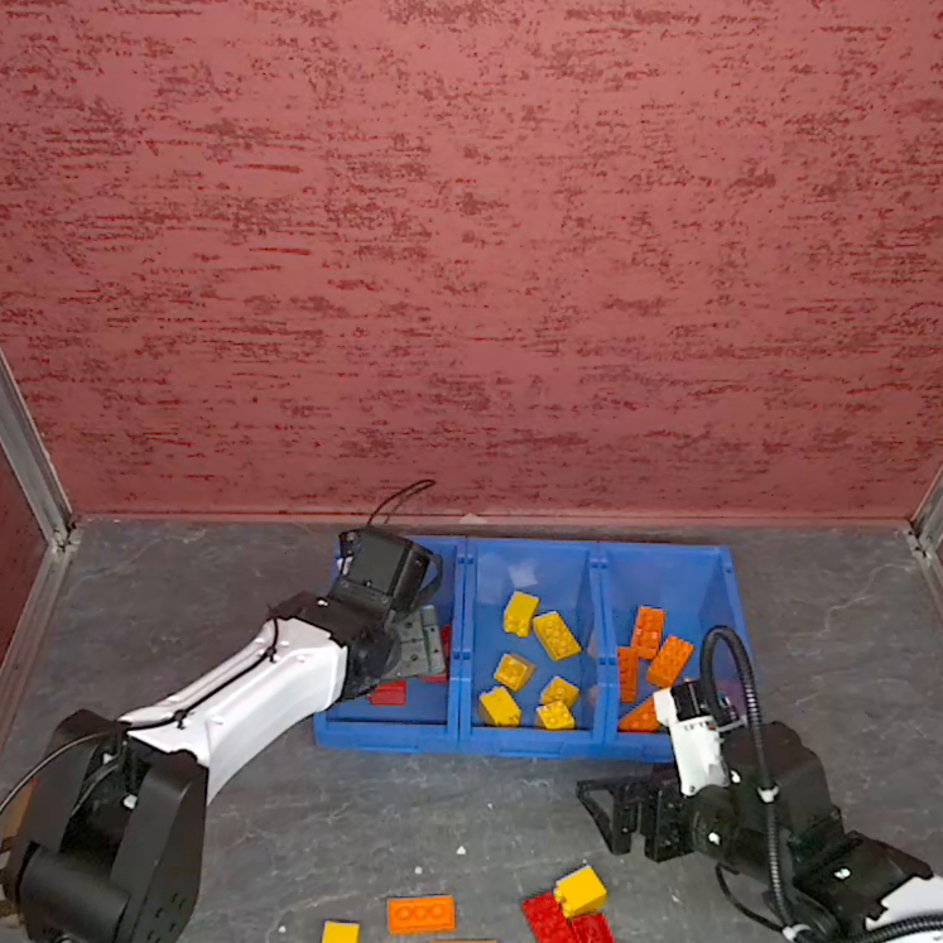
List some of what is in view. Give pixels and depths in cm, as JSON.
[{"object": "yellow lego", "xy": [581, 891], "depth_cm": 89.1}]
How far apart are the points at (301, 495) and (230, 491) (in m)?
0.10
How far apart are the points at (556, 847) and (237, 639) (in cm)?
45.8
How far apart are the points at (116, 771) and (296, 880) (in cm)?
42.2
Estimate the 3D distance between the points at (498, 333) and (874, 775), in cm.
64.5
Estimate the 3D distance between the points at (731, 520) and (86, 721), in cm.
97.5
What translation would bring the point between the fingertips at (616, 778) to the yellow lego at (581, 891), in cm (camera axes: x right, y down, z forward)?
-2.8, 11.8, 3.7
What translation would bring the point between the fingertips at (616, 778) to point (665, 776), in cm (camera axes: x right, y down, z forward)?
2.5, -1.8, -8.9
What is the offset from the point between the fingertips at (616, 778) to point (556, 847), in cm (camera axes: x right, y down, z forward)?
-4.6, 9.0, 9.8
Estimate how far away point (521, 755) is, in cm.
100.2
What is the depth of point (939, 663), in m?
1.10
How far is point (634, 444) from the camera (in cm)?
116.6
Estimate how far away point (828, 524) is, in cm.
124.5
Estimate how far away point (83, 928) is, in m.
0.51
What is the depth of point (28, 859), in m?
0.52
